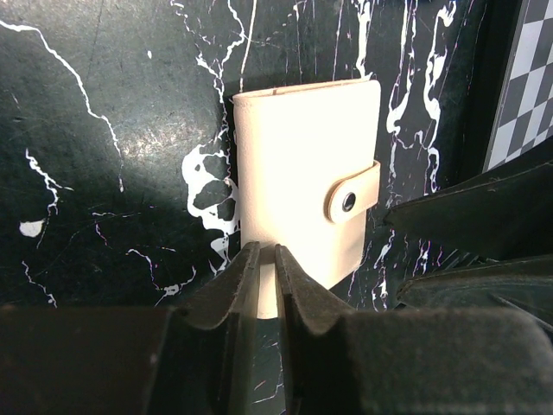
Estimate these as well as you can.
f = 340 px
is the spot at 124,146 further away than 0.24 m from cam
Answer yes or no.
no
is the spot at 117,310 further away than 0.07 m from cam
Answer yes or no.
no
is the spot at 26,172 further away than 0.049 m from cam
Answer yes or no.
yes
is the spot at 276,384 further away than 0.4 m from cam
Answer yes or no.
no
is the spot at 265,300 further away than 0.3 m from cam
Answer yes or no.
no
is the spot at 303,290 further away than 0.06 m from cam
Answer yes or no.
yes
